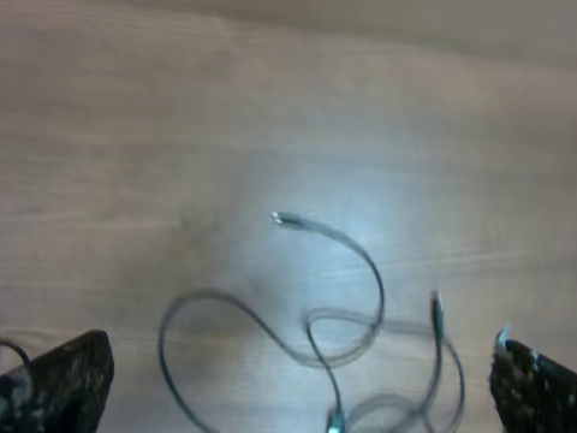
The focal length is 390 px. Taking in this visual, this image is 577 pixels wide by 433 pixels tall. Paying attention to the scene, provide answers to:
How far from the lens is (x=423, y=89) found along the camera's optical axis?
0.485 metres

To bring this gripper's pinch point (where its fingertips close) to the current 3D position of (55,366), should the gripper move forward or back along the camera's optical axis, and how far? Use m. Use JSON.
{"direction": "back", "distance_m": 0.019}

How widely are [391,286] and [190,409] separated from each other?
0.832 ft

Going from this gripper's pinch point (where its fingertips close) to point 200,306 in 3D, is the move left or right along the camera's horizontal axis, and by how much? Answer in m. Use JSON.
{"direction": "left", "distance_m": 0.099}

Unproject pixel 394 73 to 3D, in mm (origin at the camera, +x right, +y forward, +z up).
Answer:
(134, 486, 180)

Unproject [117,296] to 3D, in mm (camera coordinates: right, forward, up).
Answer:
(-181, 421, -85)

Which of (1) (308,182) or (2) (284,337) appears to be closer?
(2) (284,337)

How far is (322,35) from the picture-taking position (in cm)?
48.5

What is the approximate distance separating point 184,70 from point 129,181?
14.5 cm

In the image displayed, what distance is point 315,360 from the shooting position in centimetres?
42.7

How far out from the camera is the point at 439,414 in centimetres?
42.8

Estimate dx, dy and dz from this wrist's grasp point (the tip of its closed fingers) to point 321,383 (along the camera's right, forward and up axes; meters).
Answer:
(0.032, 0.328, -0.148)

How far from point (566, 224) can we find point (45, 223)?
2.013ft

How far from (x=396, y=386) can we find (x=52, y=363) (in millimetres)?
422

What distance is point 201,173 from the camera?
0.448 meters

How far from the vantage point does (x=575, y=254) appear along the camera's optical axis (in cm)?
46.9

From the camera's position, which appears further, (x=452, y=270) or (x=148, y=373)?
(x=452, y=270)

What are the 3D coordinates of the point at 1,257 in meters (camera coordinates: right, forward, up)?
(-0.298, 0.418, -0.043)

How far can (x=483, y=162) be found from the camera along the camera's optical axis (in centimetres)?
47.7

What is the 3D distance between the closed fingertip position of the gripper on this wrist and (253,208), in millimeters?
356

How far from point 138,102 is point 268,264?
237mm

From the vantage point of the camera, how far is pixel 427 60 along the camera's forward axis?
0.492 m

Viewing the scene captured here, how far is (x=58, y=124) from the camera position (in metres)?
0.444

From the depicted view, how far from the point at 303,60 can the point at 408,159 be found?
17.6 centimetres

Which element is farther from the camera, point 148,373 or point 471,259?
point 471,259
